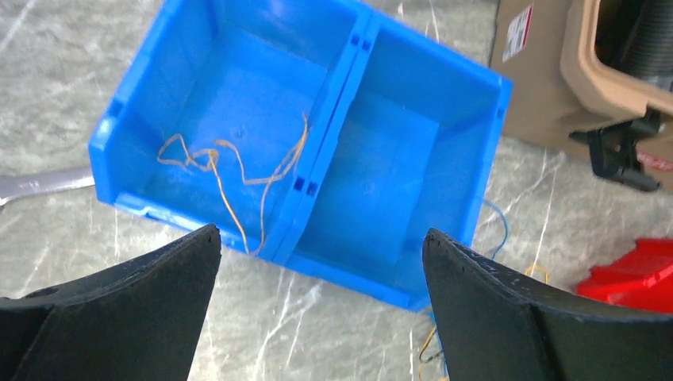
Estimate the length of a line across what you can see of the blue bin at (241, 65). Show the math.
True span: about 15.0 cm
Edges: (129, 70), (324, 135)
Span in pixels = sqrt((324 - 129)^2 + (135 - 70)^2) = 206 px
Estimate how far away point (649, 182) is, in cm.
29.5
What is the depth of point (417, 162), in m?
0.41
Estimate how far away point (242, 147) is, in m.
0.37
